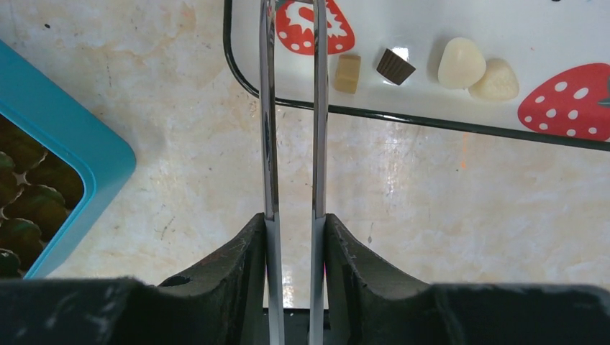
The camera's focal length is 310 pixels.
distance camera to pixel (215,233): 11.8 inches
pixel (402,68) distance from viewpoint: 8.6 inches
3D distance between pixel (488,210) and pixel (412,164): 3.3 inches
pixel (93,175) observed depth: 8.9 inches
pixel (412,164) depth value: 10.4 inches
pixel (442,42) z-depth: 8.9 inches
